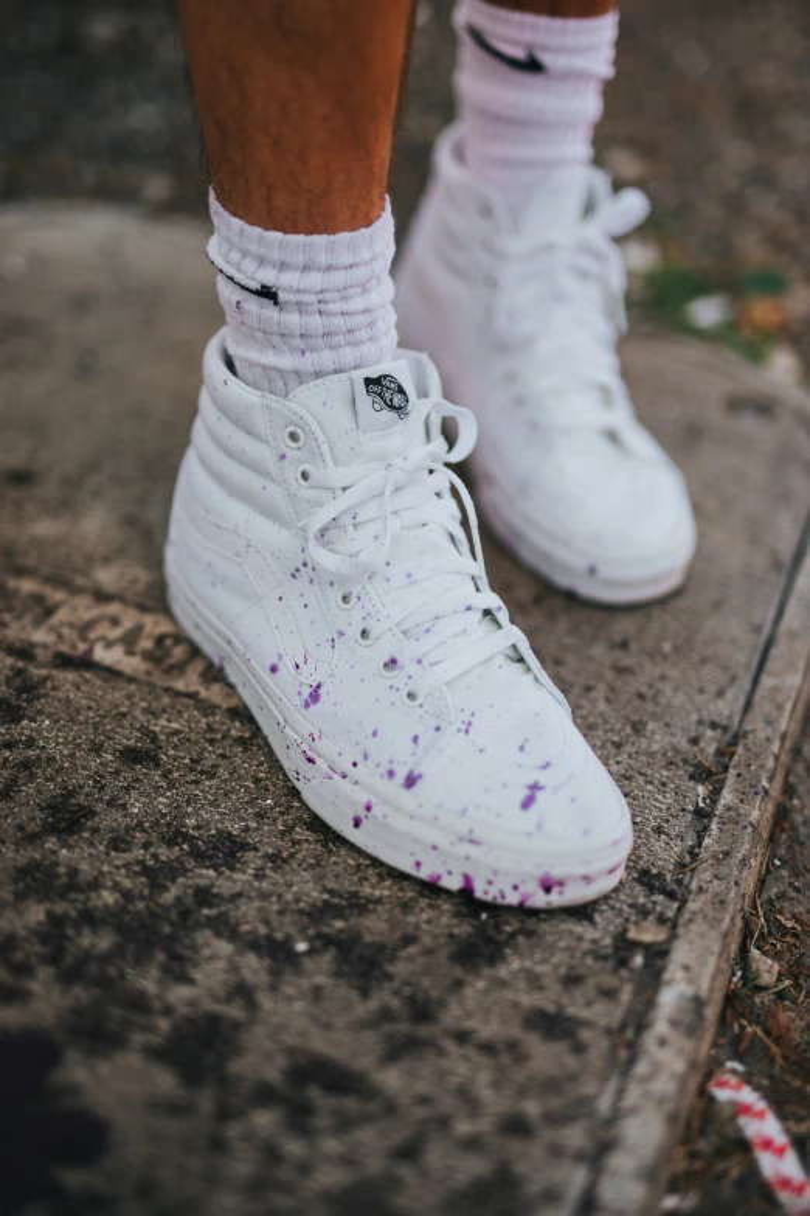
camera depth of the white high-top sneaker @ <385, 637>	29.3 inches
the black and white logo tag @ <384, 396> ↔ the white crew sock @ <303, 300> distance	2.2 inches
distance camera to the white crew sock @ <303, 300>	28.6 inches
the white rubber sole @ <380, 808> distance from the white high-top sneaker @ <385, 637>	3.0 inches
